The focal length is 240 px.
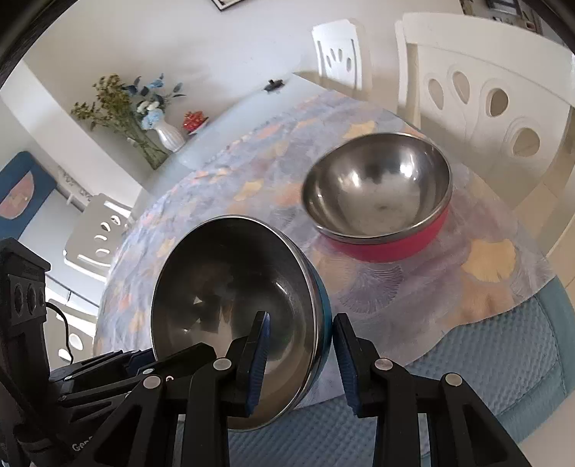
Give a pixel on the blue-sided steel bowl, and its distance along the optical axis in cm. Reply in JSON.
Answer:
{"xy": [237, 317], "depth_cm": 16.8}

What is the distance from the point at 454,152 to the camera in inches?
11.14

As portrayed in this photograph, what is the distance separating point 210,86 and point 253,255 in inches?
37.83

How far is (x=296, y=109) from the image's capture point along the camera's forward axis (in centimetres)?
50.4

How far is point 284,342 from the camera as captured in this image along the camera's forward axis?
0.153 meters

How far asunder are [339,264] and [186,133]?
964 millimetres

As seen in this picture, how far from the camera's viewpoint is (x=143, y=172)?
0.892m

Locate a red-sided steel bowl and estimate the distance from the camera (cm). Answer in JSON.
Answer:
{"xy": [379, 202], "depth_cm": 19.3}

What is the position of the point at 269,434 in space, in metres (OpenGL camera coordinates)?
(-0.017, -0.161, -0.141)

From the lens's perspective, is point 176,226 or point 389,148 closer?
point 389,148

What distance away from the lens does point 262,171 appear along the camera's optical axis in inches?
14.93

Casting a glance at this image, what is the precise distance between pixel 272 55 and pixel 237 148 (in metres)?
0.614

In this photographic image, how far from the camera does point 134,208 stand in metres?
0.738

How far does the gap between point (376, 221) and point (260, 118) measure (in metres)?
0.536

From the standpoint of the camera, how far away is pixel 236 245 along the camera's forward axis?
0.163 metres

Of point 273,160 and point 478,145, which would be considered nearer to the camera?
point 478,145

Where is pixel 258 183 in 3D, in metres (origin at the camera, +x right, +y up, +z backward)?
(-0.044, 0.078, -0.361)

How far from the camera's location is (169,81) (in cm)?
74.4

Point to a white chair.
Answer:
(498, 102)

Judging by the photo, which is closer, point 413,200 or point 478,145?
point 413,200
